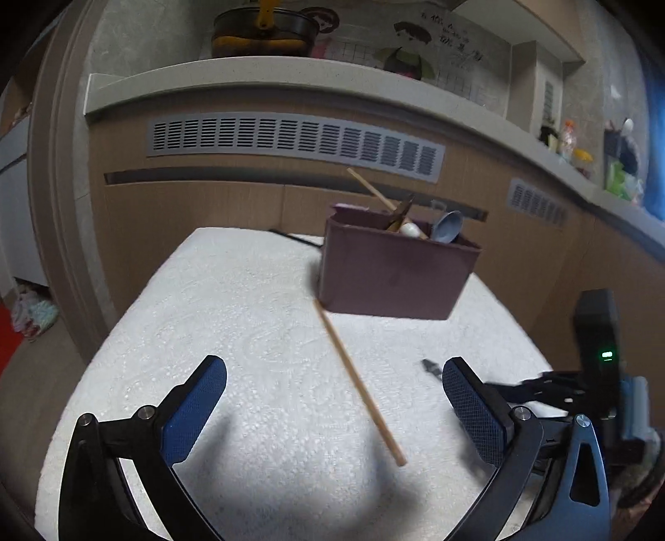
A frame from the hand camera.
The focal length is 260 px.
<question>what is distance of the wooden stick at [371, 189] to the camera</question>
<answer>About 0.315 meters.</answer>
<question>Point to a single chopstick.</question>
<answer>[359, 384]</answer>
